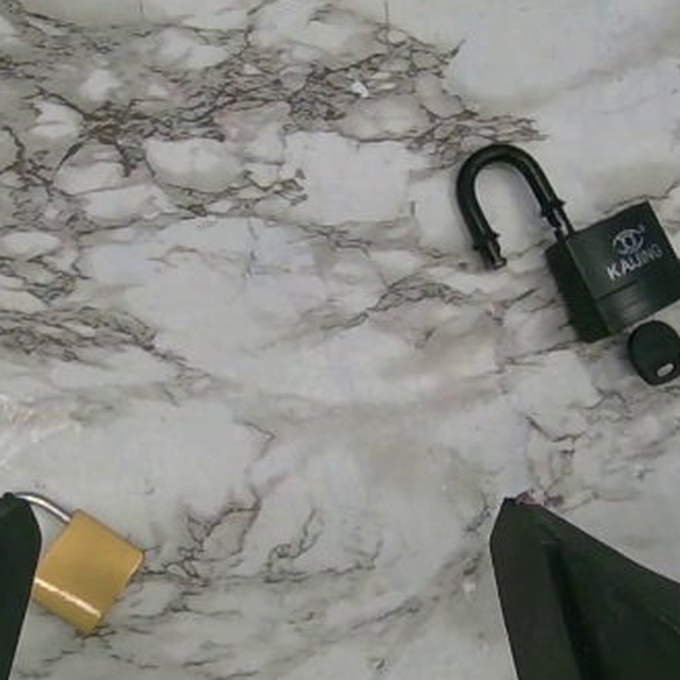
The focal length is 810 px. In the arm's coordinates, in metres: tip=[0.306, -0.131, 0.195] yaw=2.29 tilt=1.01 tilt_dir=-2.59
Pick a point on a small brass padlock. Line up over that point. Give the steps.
Small brass padlock: at (83, 571)
Going straight down, the gripper lands at: (167, 518)
Gap right in the image ≈ -0.032 m
Gap up in the image ≈ -0.020 m
Image right, in the arm's axes = (cos(yaw), sin(yaw)) = (cos(2.29), sin(2.29)) = (-0.659, 0.752)
Image up, in the arm's axes = (-sin(yaw), cos(yaw)) = (-0.752, -0.659)
Move = gap right × image right + gap up × image up = -0.032 × (-0.659, 0.752) + (-0.020) × (-0.752, -0.659) = (0.036, -0.011) m
Target = tip + move = (0.306, -0.131) + (0.036, -0.011) = (0.342, -0.142) m
Length of the move = √(0.036² + (-0.011)²) = 0.038 m
Lined up to begin with (within 0.02 m)? 0.038 ≥ 0.02, so no
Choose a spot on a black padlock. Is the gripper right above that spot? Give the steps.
Black padlock: at (623, 275)
Going straight down, the gripper lands at: (167, 518)
Gap right in the image ≈ 0.192 m
Gap up in the image ≈ 0.106 m
Image right, in the arm's axes = (cos(yaw), sin(yaw)) = (cos(2.29), sin(2.29)) = (-0.659, 0.752)
Image up, in the arm's axes = (-sin(yaw), cos(yaw)) = (-0.752, -0.659)
Move = gap right × image right + gap up × image up = 0.192 × (-0.659, 0.752) + 0.106 × (-0.752, -0.659) = (-0.206, 0.075) m
Target = tip + move = (0.306, -0.131) + (-0.206, 0.075) = (0.100, -0.056) m
Length of the move = √((-0.206)² + 0.075²) = 0.219 m
Lined up (within 0.02 m)? 0.219 ≥ 0.02, so no
